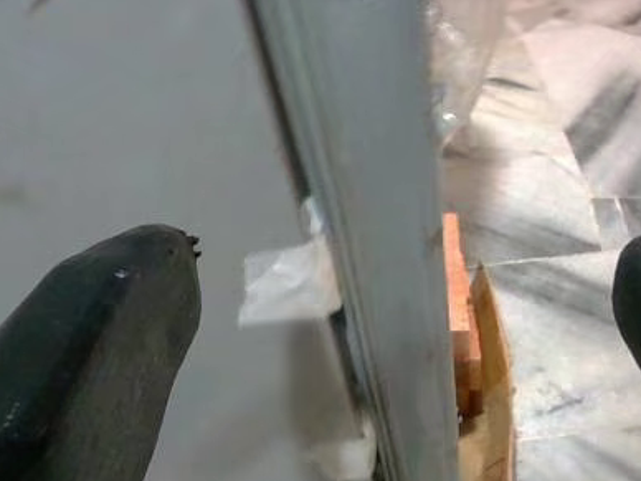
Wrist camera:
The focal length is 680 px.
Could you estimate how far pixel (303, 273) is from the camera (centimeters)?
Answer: 23.0 cm
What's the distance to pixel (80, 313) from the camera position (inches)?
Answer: 2.9 in
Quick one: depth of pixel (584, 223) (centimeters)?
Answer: 110.8 cm
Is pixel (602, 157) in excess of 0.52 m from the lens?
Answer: yes
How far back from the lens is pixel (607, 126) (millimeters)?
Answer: 1283 mm
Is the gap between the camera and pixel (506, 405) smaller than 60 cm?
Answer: no
